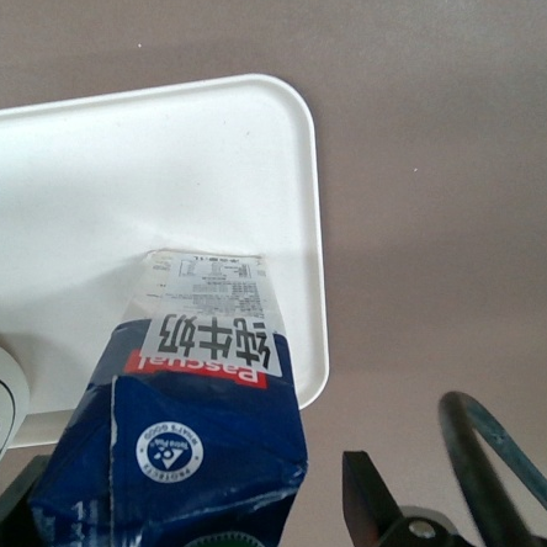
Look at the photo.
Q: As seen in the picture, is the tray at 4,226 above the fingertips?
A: yes
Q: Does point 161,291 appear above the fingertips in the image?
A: yes
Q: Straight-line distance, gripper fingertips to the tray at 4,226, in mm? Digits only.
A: 203
